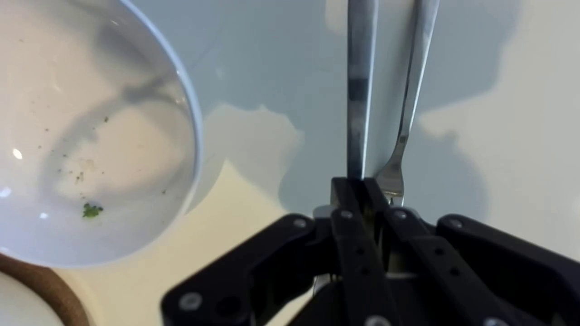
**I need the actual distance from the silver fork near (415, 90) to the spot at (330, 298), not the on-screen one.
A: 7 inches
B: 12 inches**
A

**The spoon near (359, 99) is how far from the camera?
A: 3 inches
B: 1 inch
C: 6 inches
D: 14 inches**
C

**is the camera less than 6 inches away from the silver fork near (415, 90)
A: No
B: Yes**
A

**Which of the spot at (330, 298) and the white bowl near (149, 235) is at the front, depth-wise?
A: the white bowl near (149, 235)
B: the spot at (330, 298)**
B

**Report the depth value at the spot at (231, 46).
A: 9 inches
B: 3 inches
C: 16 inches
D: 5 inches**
A

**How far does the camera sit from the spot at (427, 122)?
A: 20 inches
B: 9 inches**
B

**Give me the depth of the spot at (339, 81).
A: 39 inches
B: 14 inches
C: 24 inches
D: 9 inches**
D

